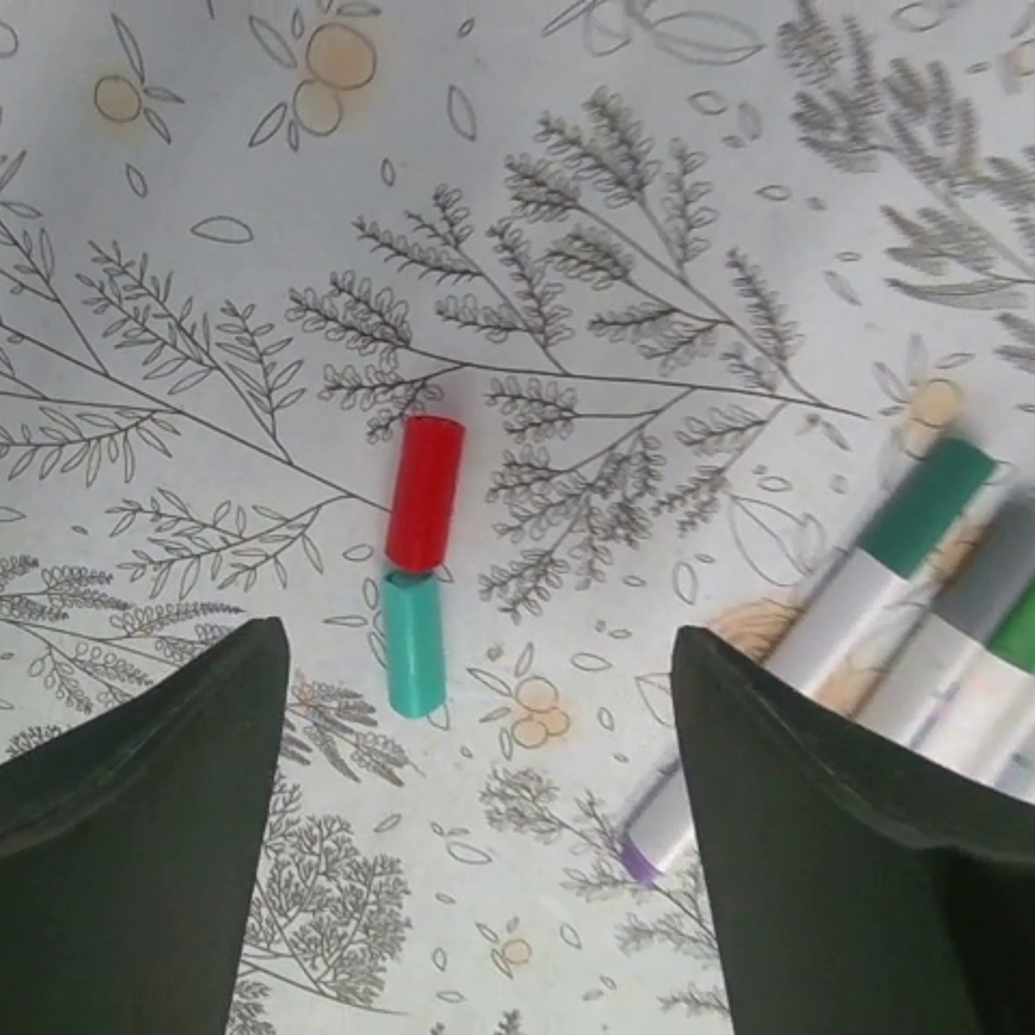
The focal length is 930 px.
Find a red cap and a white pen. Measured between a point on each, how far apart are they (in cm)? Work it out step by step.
Red cap: at (434, 432), depth ≈ 18.5 cm
White pen: at (865, 587), depth ≈ 19.8 cm
Offset in the image plane ≈ 9.7 cm
Depth offset = 19.8 - 18.5 = 1.3 cm
Total distance = sqrt(offset in the image plane^2 + depth offset^2) = sqrt(9.7^2 + 1.3^2) = 9.8 cm
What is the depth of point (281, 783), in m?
0.21
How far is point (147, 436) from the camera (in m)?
0.19
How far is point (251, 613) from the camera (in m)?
0.20
